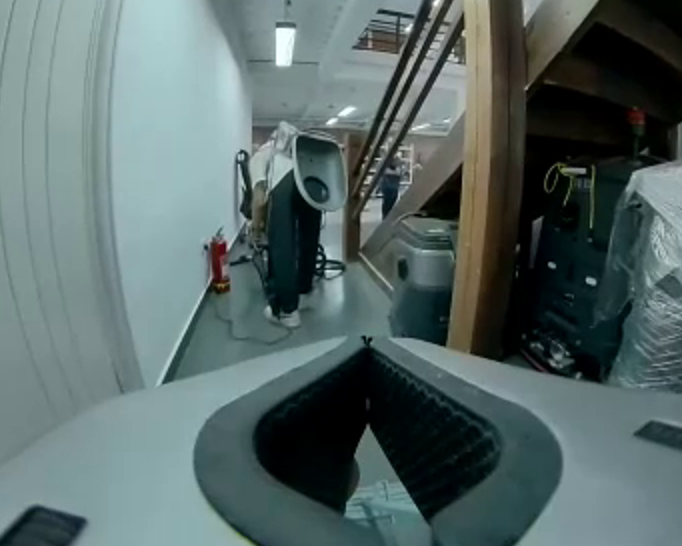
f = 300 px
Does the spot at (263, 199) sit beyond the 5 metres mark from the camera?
No
